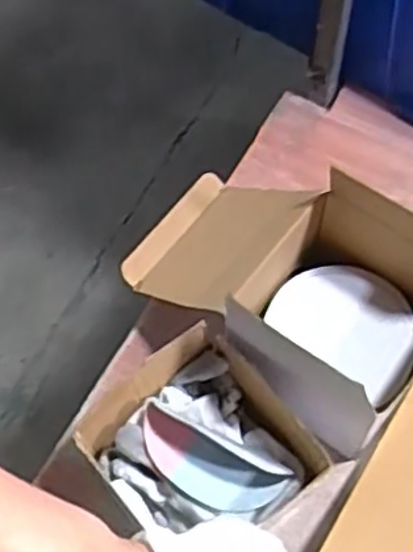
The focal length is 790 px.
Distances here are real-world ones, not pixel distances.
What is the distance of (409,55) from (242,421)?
39.3cm

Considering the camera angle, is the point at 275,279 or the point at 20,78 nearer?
the point at 275,279

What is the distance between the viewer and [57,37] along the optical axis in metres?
1.827

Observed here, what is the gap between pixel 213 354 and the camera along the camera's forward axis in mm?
611

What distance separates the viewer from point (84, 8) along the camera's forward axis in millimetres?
1857

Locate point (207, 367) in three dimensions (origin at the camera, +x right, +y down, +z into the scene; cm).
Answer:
(0.1, 7.1, 61.2)

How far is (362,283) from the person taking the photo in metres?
0.656

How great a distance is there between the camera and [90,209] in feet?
5.418

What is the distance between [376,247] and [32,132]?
4.177 ft

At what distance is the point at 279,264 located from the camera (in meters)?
0.634

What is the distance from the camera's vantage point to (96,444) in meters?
0.599

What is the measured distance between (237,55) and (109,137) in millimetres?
327

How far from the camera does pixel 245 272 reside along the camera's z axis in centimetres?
59.5

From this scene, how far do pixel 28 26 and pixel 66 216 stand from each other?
498 millimetres

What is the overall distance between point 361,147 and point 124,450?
401 millimetres

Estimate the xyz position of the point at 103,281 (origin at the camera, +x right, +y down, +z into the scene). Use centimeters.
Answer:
(-20.3, 1.3, 157.0)

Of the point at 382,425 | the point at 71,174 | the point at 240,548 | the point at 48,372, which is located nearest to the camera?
the point at 240,548

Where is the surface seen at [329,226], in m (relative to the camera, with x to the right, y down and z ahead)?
(0.097, -0.039, 0.634)

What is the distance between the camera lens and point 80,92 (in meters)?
1.779

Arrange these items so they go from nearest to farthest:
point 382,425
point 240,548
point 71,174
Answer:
1. point 240,548
2. point 382,425
3. point 71,174

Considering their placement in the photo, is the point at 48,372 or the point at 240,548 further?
the point at 48,372

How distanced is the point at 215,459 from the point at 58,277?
1042mm

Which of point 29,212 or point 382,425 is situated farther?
point 29,212
